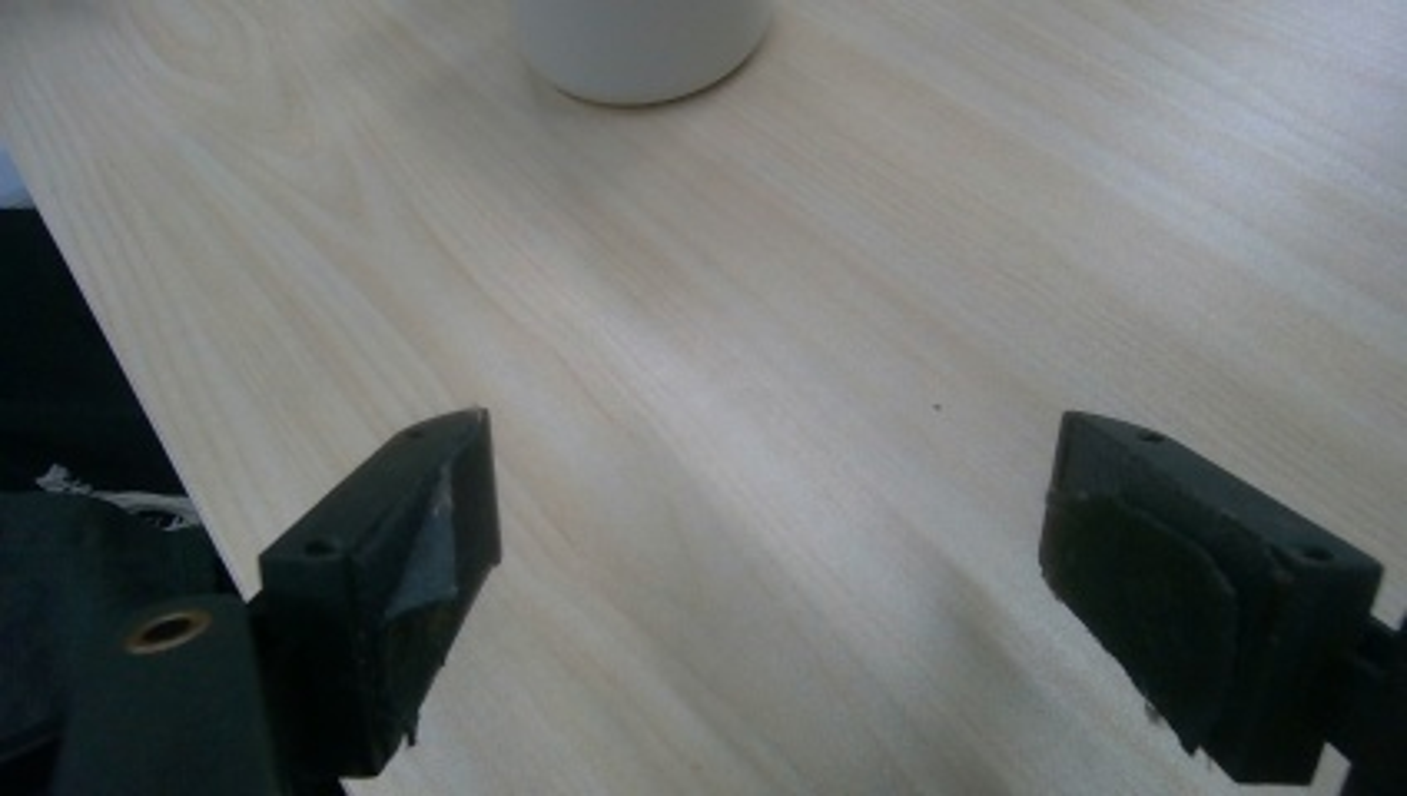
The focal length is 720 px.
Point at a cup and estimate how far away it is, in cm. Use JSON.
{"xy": [622, 51], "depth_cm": 17.4}
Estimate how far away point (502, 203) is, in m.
0.178
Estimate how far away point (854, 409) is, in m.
0.144
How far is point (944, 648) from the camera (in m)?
0.121
